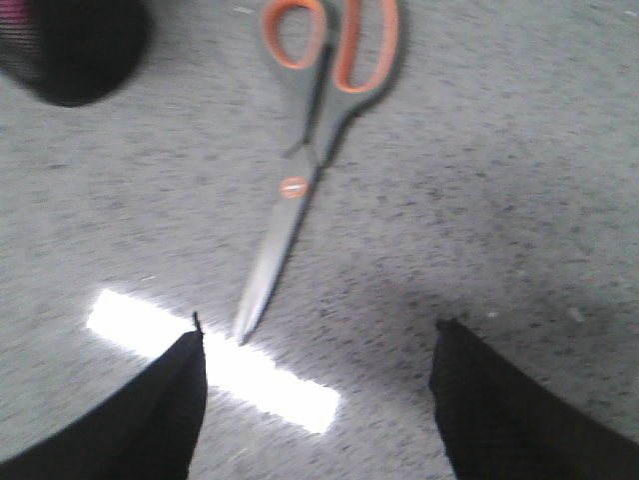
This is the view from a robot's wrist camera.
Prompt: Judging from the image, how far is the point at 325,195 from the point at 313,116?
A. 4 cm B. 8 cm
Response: A

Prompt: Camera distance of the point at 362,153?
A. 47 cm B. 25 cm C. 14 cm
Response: B

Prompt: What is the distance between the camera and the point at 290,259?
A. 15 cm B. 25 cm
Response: B

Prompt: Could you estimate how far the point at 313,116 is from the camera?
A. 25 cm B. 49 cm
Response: A

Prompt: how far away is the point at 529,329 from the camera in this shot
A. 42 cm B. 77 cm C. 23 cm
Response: C

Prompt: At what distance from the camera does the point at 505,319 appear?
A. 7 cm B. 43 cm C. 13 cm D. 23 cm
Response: D

